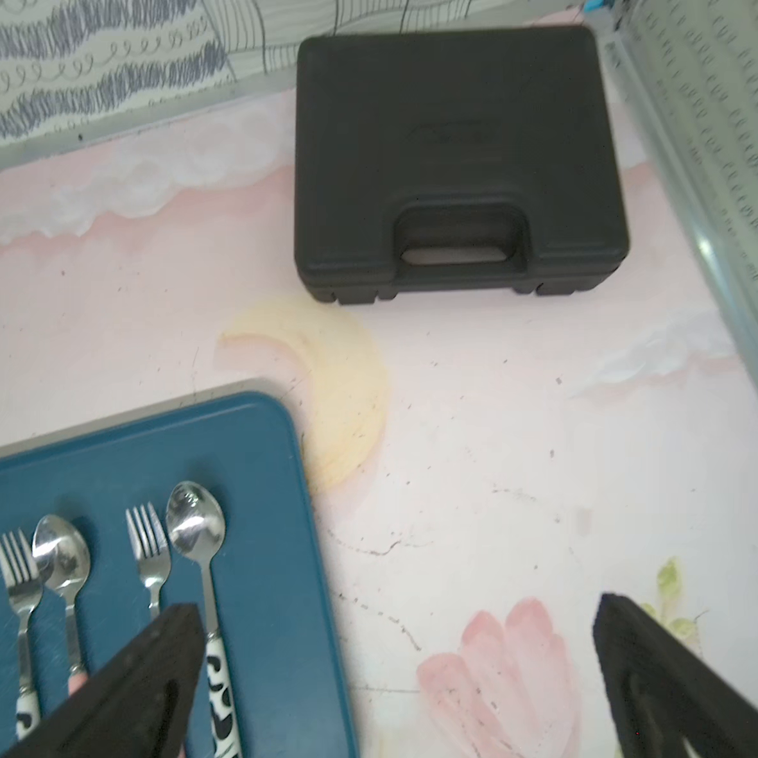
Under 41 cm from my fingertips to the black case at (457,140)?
Yep.

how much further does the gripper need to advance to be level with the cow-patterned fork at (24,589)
14.5 cm.

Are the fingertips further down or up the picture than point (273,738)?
Up.

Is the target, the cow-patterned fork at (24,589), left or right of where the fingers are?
Left.

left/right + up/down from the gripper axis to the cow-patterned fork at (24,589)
26.1 cm to the left / 17.1 cm down.

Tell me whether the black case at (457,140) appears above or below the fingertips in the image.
Above.

